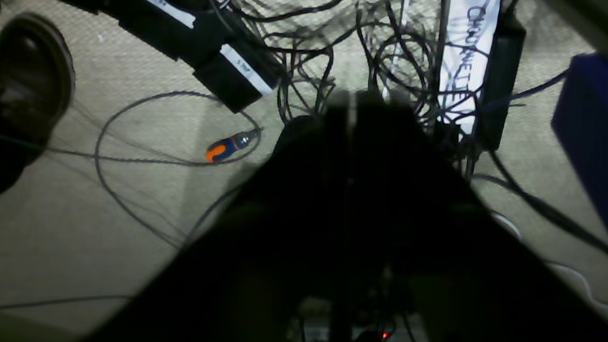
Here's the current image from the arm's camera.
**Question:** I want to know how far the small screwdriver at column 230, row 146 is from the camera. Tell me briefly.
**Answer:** Depth: 78.8 cm.

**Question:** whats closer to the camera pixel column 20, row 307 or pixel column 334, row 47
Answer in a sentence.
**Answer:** Pixel column 334, row 47 sits closer.

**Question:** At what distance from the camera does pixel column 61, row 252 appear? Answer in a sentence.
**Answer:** I'd say 102.0 cm.

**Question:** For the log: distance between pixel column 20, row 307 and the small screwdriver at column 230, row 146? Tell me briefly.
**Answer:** Roughly 75.8 cm.

